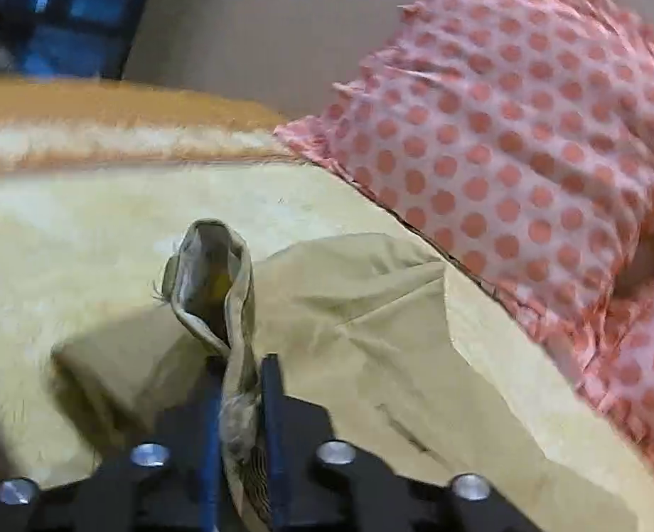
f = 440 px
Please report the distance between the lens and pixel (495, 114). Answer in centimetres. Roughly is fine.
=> 48 centimetres
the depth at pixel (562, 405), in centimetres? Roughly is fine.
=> 35 centimetres
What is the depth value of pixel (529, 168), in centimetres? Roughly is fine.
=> 47 centimetres
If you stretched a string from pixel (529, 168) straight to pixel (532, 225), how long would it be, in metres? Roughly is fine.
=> 0.07 metres
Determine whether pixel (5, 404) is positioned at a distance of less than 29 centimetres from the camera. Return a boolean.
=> true
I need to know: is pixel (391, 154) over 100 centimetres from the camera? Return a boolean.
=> false
